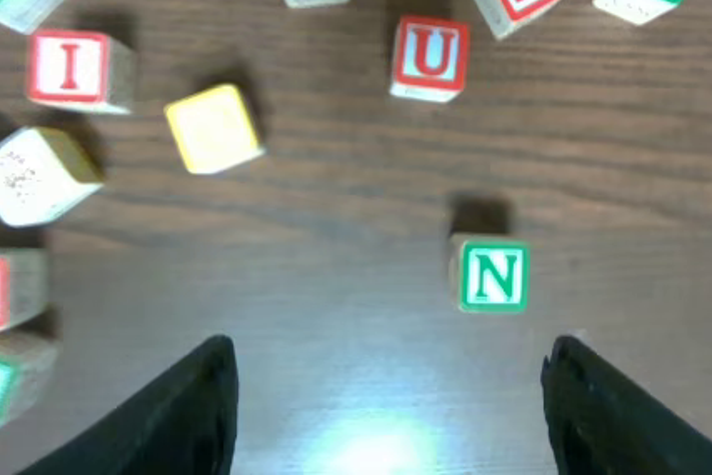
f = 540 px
**Question:** Planning a pinch grasp: is the yellow cube at pixel (214, 132) narrower than the 2 cm finger gap?
**Answer:** No.

**Question:** Say the depth of the yellow cube at pixel (214, 132).
**Answer:** 22.7 cm.

